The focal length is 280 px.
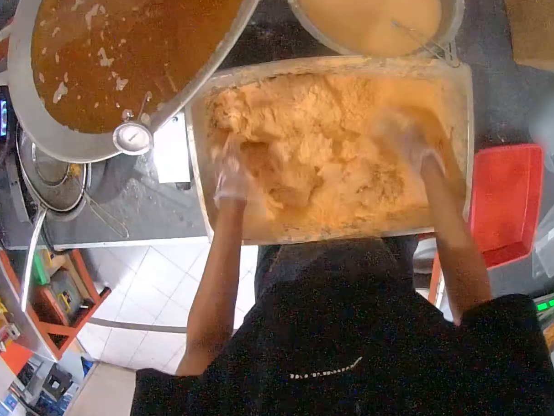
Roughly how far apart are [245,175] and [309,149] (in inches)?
5.52

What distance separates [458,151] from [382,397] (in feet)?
1.519

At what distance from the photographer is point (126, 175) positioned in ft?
2.255

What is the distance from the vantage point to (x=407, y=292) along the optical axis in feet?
1.269

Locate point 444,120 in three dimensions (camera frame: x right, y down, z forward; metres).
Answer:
(0.350, -0.189, 0.497)

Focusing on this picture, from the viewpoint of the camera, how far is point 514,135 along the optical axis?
0.527m

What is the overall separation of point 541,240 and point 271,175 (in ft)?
2.960

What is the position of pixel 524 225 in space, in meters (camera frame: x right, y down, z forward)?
(0.735, 0.050, 0.598)

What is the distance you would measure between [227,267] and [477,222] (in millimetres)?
599

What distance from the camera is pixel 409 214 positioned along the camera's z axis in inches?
21.78

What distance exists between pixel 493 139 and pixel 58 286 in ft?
7.910

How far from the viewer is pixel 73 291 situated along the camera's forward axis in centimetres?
158.9

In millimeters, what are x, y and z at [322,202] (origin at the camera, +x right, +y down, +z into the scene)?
(96, -11, 588)

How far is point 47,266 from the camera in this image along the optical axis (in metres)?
1.366

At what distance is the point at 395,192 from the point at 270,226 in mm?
280

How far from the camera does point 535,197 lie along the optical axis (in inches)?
22.83

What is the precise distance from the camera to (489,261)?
61.9cm

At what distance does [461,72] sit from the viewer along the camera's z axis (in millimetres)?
395
